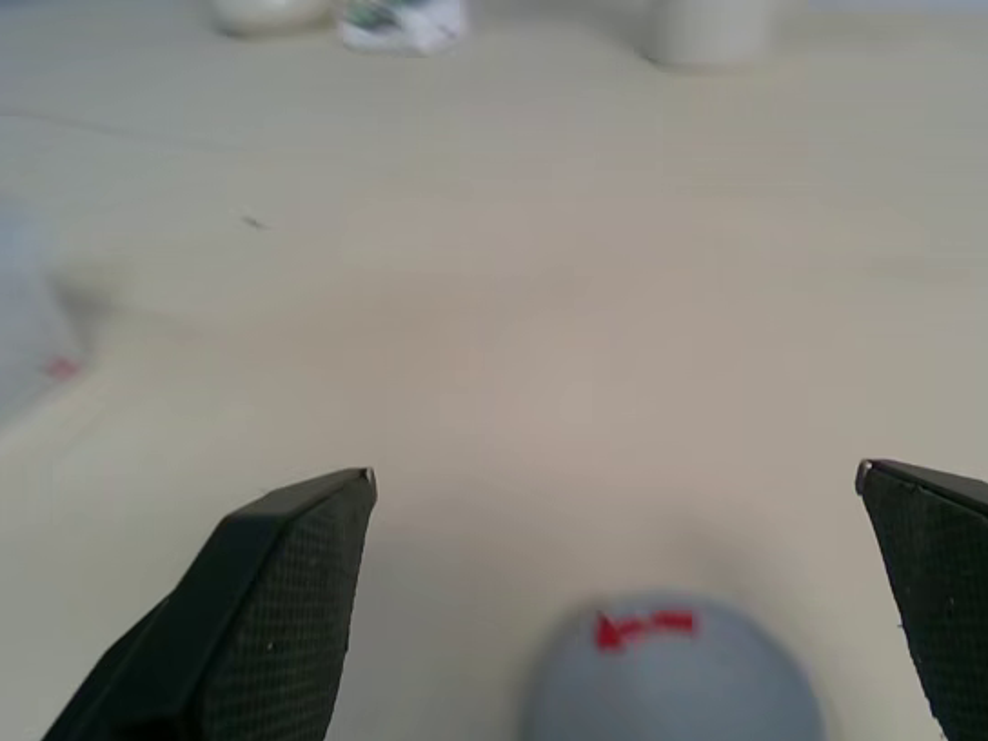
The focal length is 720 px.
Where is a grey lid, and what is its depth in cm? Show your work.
Pixel: (676, 738)
Opposite edges: (520, 731), (825, 731)
Apparent size = 825 - 520 = 305 px
Physical size ≈ 5.4 cm
Depth = focal length · physical size / apparent size = 720 · 5.4 / 305 = 12.7 cm
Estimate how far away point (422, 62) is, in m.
0.504
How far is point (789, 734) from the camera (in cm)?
12.5
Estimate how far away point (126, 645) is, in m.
0.061
